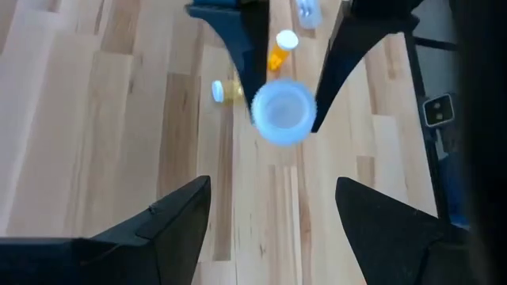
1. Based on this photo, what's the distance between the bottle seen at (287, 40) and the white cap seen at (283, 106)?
9.1 inches
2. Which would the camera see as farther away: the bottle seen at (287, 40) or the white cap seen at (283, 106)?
the bottle
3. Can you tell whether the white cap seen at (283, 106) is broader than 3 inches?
no
